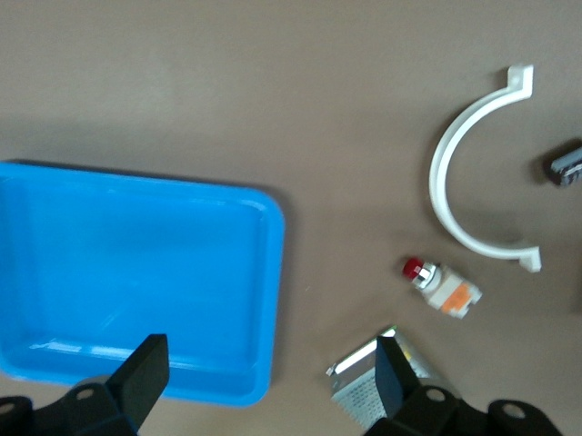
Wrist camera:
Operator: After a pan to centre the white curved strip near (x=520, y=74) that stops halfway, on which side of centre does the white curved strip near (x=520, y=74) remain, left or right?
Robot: right
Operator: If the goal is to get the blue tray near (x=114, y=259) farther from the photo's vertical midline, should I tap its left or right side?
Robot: right
